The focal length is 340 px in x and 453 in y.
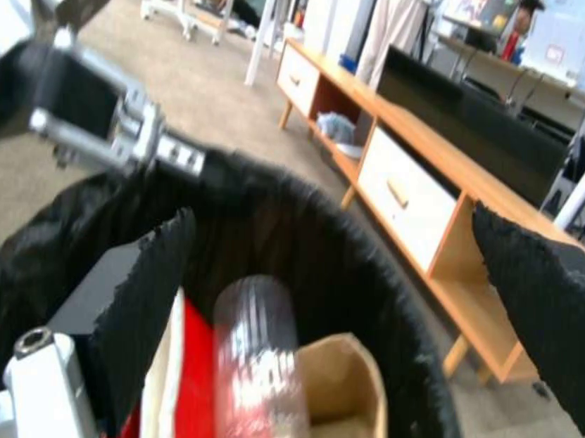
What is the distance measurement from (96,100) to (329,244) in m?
0.156

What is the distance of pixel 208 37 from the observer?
311.1cm

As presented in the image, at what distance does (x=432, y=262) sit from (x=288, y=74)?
49.94 inches

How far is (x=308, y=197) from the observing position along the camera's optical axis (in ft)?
0.815

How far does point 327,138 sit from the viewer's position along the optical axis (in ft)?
5.237

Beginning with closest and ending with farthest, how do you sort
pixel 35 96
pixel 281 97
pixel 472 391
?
pixel 35 96
pixel 472 391
pixel 281 97

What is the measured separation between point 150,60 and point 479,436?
2.091m

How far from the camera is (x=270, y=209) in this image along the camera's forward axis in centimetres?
25.0

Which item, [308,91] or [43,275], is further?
[308,91]

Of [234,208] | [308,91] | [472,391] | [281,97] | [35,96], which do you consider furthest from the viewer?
[281,97]

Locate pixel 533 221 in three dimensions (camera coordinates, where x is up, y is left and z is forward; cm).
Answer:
(-0.4, -64.9, 89.6)

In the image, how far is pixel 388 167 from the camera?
1227mm

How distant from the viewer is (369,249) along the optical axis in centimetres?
24.1

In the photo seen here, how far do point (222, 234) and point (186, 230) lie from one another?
0.420 ft

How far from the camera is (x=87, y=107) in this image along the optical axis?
0.173 meters

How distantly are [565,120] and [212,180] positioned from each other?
259.2 centimetres

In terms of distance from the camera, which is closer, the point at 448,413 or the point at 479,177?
the point at 448,413

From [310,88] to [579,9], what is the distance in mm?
3318

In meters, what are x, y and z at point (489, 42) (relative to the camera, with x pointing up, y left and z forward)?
(0.951, -1.412, 2.401)

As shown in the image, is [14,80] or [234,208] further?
[234,208]

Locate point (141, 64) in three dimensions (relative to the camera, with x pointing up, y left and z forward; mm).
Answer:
(638, 825, 1928)

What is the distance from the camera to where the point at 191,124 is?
158.8 centimetres

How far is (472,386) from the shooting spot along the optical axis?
98.1 centimetres
